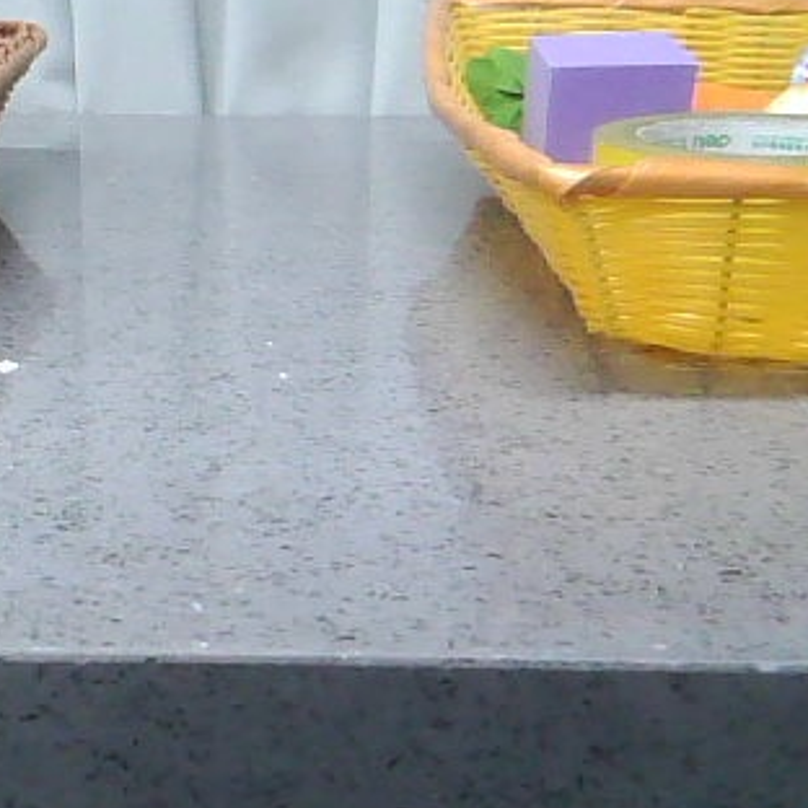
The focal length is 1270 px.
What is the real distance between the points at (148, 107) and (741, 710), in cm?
66.7
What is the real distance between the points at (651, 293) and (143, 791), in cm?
21.1
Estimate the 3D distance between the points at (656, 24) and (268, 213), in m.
0.277
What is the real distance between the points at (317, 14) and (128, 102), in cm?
13.4
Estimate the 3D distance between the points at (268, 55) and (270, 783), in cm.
64.7
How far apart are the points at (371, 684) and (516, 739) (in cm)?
3.2
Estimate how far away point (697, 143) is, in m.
0.476
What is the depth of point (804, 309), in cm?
36.4
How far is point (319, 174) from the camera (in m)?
0.857
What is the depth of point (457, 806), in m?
0.262
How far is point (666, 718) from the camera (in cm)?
25.3
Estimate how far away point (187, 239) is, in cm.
86.5
